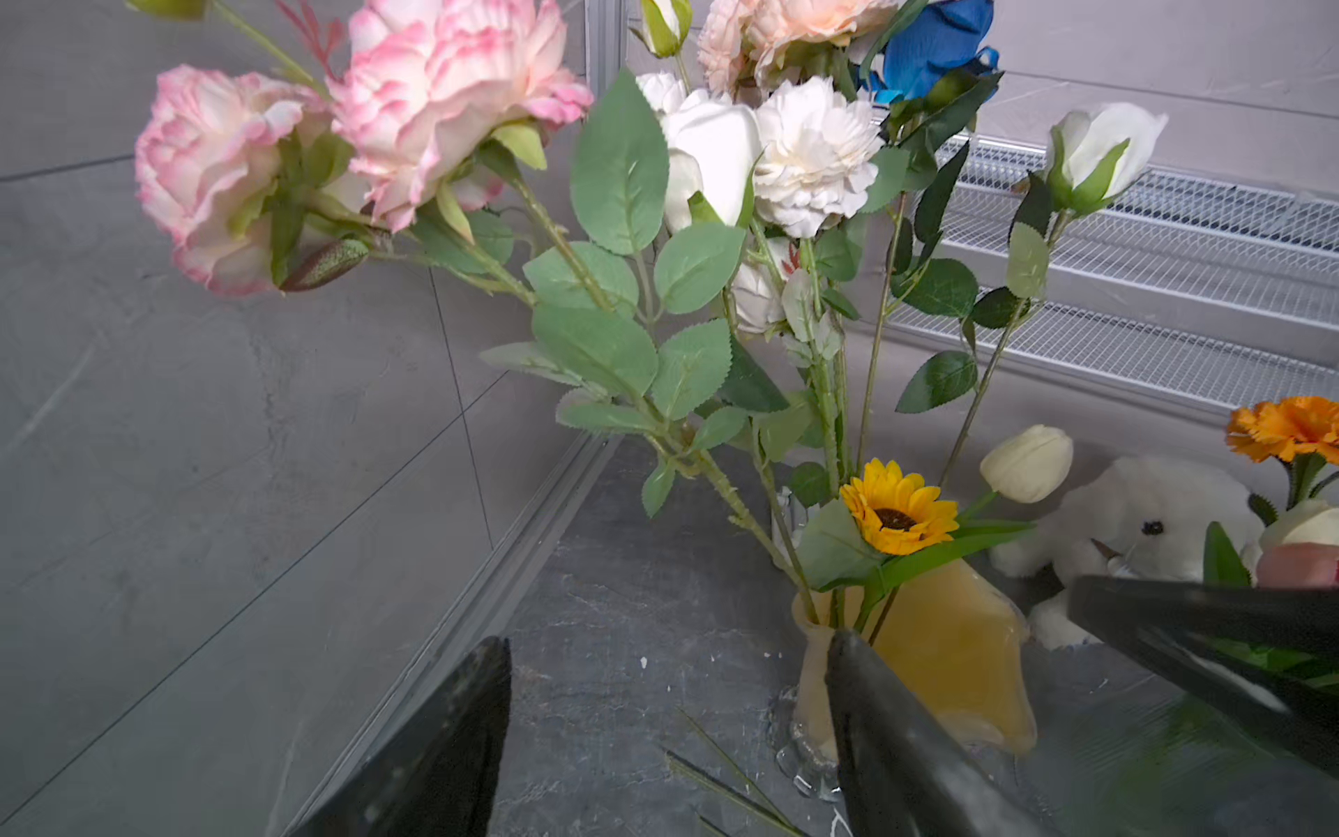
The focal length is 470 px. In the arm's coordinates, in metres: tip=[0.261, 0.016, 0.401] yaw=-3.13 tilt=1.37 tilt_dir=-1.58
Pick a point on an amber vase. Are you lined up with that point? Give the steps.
Amber vase: pixel (948, 651)
Where the gripper would land if lowered vertically: below the picture
Offset right in the picture ≈ 0.210 m
Offset up in the picture ≈ 0.107 m
Picture right, in the arm's axes = (cos(yaw), sin(yaw)) = (cos(-3.13), sin(-3.13)) = (-1.000, -0.012)
Picture up, in the arm's axes = (-sin(yaw), cos(yaw)) = (0.012, -1.000)
Move = offset right × picture right + offset up × picture up = 0.210 × (-1.000, -0.012) + 0.107 × (0.012, -1.000) = (-0.209, -0.110) m
Goal = tip + move = (0.261, 0.016) + (-0.209, -0.110) = (0.052, -0.094) m
Distance to move = √((-0.209)² + (-0.110)²) = 0.236 m
Lined up (within 0.02 m)? 0.236 ≥ 0.02, so no
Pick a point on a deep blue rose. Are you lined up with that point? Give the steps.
Deep blue rose: pixel (934, 43)
Where the gripper would land if lowered vertically: below the picture
Offset right in the picture ≈ 0.134 m
Offset up in the picture ≈ 0.258 m
Picture right, in the arm's axes = (cos(yaw), sin(yaw)) = (cos(-3.13), sin(-3.13)) = (-1.000, -0.012)
Picture up, in the arm's axes = (-sin(yaw), cos(yaw)) = (0.012, -1.000)
Move = offset right × picture right + offset up × picture up = 0.134 × (-1.000, -0.012) + 0.258 × (0.012, -1.000) = (-0.131, -0.260) m
Goal = tip + move = (0.261, 0.016) + (-0.131, -0.260) = (0.130, -0.244) m
Distance to move = √((-0.131)² + (-0.260)²) = 0.291 m
Lined up (within 0.02 m)? 0.291 ≥ 0.02, so no
